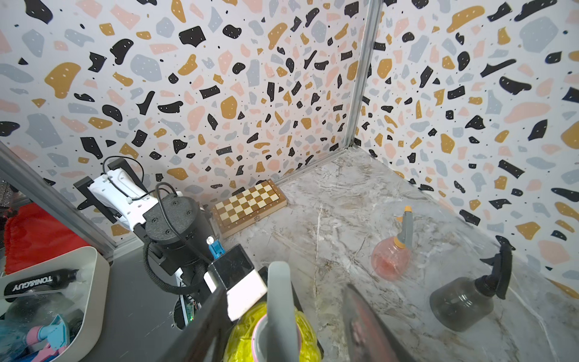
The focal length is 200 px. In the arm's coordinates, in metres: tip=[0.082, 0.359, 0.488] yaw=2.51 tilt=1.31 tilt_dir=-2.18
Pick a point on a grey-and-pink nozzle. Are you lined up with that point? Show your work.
Grey-and-pink nozzle: at (279, 300)
Spot straight below the gripper: (288, 306)
Offset right in the picture ≈ -0.005 m
Offset up in the picture ≈ 0.003 m
Picture right, in the arm's axes = (cos(yaw), sin(yaw)) = (cos(2.51), sin(2.51)) = (-0.807, 0.590)
Picture up, in the arm's axes = (-sin(yaw), cos(yaw)) = (-0.590, -0.807)
Move = offset right × picture right + offset up × picture up = -0.005 × (-0.807, 0.590) + 0.003 × (-0.590, -0.807) = (0.002, -0.005) m
Target = tip + move = (0.082, 0.359) + (0.002, -0.005) = (0.084, 0.354) m
Distance to move = √(0.002² + (-0.005)²) = 0.005 m
Lined up (within 0.02 m)? 0.005 < 0.02, so yes
